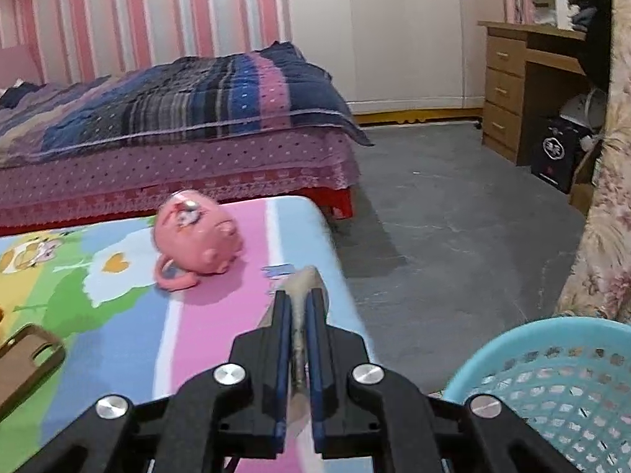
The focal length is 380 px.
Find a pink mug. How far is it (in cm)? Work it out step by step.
Location: (198, 240)
Opposite edges: (170, 196), (206, 276)
Span in pixels = sqrt((206 - 170)**2 + (276 - 196)**2) = 88 px
Actual span ~ 8.9 cm
Distance from the camera = focal length * actual span / span in pixels = 380 * 8.9 / 88 = 38.4 cm
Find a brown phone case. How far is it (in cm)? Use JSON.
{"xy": [6, 380], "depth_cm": 24.6}
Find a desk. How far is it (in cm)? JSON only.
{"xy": [530, 85], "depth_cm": 156.6}
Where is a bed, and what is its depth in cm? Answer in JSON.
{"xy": [133, 147], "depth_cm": 107.6}
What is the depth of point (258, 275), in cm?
37.5
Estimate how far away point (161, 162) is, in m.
1.100
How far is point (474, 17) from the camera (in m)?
2.250
